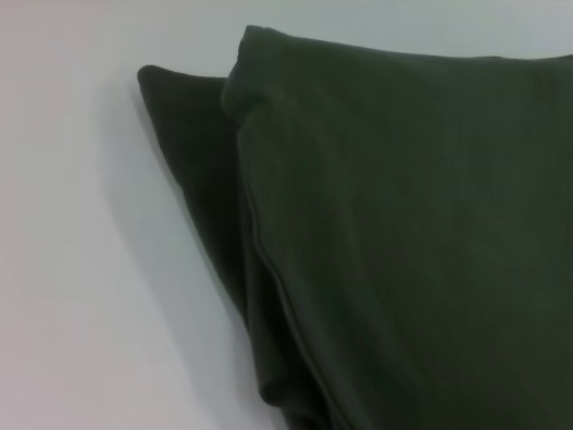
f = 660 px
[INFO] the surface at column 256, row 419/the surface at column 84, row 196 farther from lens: surface at column 84, row 196
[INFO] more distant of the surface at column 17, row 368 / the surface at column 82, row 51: surface at column 82, row 51
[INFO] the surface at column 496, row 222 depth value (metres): 0.277
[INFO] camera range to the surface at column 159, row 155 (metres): 0.270
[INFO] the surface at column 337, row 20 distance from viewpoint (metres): 0.376
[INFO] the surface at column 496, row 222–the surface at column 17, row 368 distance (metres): 0.189
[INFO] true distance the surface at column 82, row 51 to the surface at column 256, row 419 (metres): 0.187
